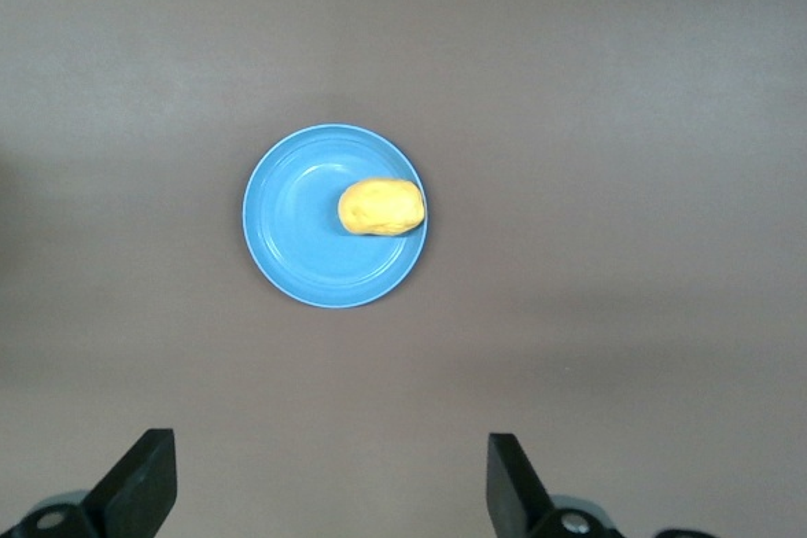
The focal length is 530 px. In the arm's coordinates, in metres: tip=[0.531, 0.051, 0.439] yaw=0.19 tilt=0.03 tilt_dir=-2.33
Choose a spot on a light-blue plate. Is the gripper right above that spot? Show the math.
Light-blue plate: pixel (332, 268)
Where the gripper would land: (368, 250)
Error right in the image: about -0.040 m
Error up in the image: about -0.021 m
Image right, in the arm's axes = (cos(yaw), sin(yaw)) = (cos(0.19), sin(0.19)) = (0.982, 0.189)
Image up, in the arm's axes = (-sin(yaw), cos(yaw)) = (-0.189, 0.982)
Move = error right * image right + error up * image up = -0.040 * (0.982, 0.189) + (-0.021) * (-0.189, 0.982) = (-0.035, -0.028) m
New position = tip + move = (0.531, 0.051) + (-0.035, -0.028) = (0.496, 0.023) m
Length of the move = sqrt((-0.035)^2 + (-0.028)^2) = 0.045 m
Lined up (within 0.02 m)? 0.045 >= 0.02, so no
